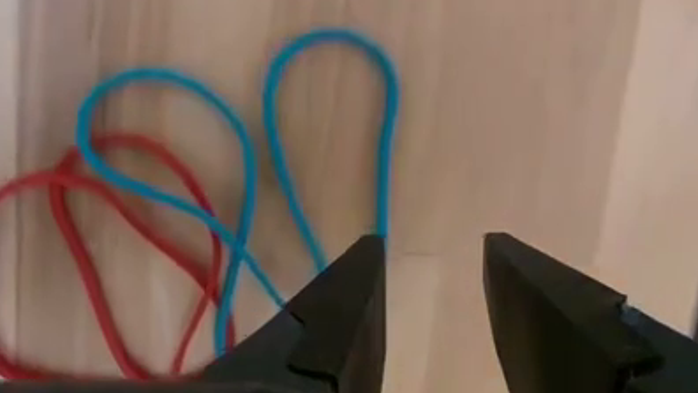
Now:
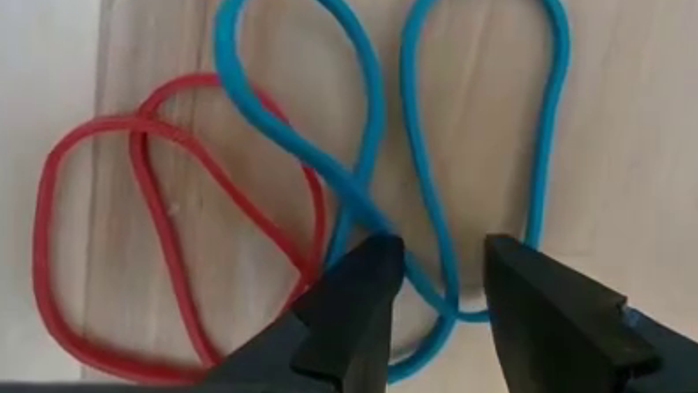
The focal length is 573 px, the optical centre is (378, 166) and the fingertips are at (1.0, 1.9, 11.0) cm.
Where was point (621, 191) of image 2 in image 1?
[453, 204]
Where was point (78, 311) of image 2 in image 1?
[10, 338]
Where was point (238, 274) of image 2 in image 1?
[152, 297]
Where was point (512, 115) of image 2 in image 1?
[360, 149]
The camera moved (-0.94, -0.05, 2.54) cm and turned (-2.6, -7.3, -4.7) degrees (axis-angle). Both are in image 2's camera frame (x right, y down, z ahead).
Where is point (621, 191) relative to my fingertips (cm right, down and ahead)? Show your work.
In image 1: (453, 204)
Lens distortion: small
Corrected for the turn = (453, 204) rotated by (2.6, 7.3, 4.7) degrees = (526, 188)
Disparity in x = 526 - 621 = -95 px
Pixels from centre = 526 - 378 = 148 px
Depth = (focal length × move right - pixels from centre × move ahead) / disparity = (573 × (-0.94) - 148 × 2.54) / (-95) = (-538.62 - 375.92) / (-95) = -914.54 / (-95) = 9.6 cm
Right of the camera = (x - centre x) × depth / focal length = (621 - 378) × 9.6 / 573 = 4.1 cm
Down from the camera = (y - centre y) × depth / focal length = (191 - 166) × 9.6 / 573 = 0.4 cm
Offset = (right, down, depth) - fingertips = (4.1, 0.4, 9.6) - (1.0, 1.9, 11.0) = (3.1, -1.5, -1.4) cm
Between the fingers? no
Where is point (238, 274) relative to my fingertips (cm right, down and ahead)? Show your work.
In image 1: (152, 297)
Lens distortion: small
Corrected for the turn = (152, 297) rotated by (2.6, 7.3, 4.7) degrees = (226, 250)
Disparity in y = 250 - 274 = -24 px
Pixels from centre = 250 - 166 = 84 px
Depth = (focal length × move down - pixels from centre × move ahead) / disparity = (573 × (-0.05) - 84 × 2.54) / (-24) = (-28.65 - 213.36) / (-24) = -242.01 / (-24) = 10.1 cm
Right of the camera = (x - centre x) × depth / focal length = (238 - 378) × 10.1 / 573 = -2.5 cm
Down from the camera = (y - centre y) × depth / focal length = (274 - 166) × 10.1 / 573 = 1.9 cm
Offset = (right, down, depth) - fingertips = (-2.5, 1.9, 10.1) - (1.0, 1.9, 11.0) = (-3.5, 0.0, -0.9) cm
Between the fingers? maybe
